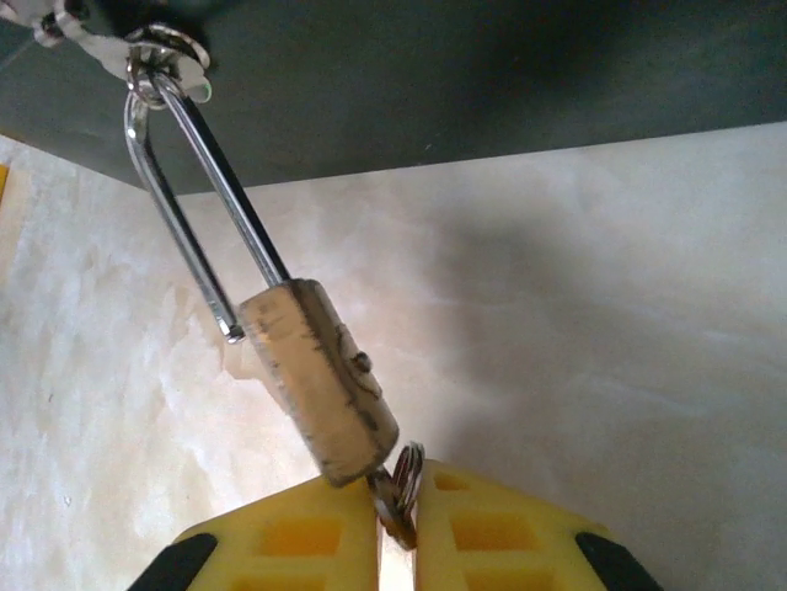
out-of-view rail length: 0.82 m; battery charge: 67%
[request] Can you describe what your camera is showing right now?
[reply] A worn brass padlock with its long shackle open hangs from a metal fitting on a dark panel, while yellow gripper fingers are at a metal ring or key at its lower end.
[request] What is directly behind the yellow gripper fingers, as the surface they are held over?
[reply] A pale, blotchy surface
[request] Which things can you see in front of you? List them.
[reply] Brass padlock, metal rings and fittings, dark panel, pale surface, yellow gripper fingers
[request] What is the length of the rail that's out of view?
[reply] 0.82 m
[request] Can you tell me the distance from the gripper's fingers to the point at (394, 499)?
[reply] 16 mm
